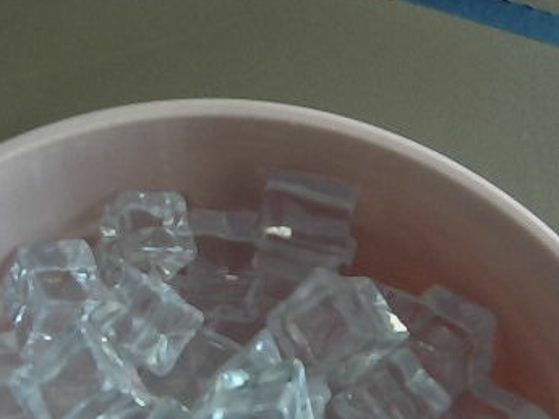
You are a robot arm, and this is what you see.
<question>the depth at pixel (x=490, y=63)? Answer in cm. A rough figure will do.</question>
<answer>25 centimeters</answer>
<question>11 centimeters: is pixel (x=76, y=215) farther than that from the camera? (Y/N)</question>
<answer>Y</answer>
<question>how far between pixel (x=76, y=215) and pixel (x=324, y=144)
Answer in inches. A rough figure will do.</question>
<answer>3 inches</answer>
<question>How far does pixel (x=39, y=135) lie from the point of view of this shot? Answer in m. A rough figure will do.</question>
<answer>0.15 meters</answer>
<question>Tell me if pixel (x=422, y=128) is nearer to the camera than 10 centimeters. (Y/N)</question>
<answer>N</answer>
